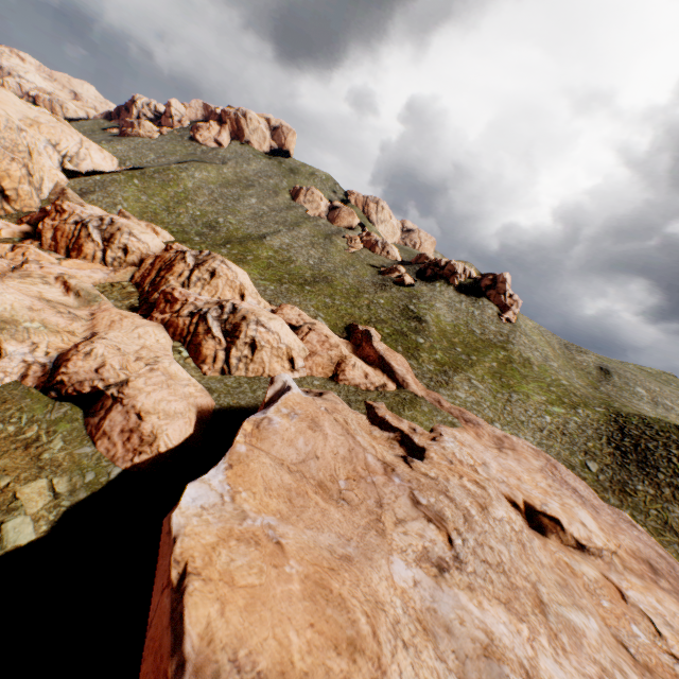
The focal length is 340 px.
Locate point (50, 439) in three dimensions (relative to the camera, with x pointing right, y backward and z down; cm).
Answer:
(-2078, -2441, 721)

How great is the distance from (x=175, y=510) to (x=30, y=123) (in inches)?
3491

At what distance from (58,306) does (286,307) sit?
25.8 metres

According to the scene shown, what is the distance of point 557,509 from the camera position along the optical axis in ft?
86.8

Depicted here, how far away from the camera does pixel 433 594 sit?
15.1 metres

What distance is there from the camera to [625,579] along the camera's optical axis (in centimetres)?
2330

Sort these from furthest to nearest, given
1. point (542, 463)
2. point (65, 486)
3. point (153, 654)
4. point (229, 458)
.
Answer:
point (542, 463)
point (65, 486)
point (229, 458)
point (153, 654)

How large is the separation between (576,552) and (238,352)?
110 ft

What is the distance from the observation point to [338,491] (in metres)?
20.0

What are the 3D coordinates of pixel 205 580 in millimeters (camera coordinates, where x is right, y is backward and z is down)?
(-4441, -11234, 7987)

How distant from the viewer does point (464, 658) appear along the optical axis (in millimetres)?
13094

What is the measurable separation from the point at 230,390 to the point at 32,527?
1746 cm

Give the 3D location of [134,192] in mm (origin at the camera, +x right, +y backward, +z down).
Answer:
(-45314, -74938, -32434)

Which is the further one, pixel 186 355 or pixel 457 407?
pixel 457 407

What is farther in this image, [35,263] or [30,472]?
[35,263]

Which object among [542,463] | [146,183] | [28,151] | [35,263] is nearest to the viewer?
[542,463]

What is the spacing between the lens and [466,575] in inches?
648

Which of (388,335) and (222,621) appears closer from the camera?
(222,621)

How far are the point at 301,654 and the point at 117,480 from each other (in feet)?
62.0

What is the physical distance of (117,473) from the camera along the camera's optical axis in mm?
23391

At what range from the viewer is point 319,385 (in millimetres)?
39250

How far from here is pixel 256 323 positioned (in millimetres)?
38844

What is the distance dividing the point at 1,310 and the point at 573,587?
155ft
